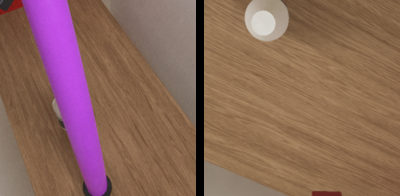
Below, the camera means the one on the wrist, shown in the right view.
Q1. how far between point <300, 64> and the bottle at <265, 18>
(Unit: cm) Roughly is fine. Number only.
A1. 24

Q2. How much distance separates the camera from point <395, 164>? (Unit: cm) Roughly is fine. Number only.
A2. 66

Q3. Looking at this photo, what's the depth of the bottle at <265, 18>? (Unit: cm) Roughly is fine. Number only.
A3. 33

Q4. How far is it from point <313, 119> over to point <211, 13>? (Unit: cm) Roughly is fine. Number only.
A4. 31

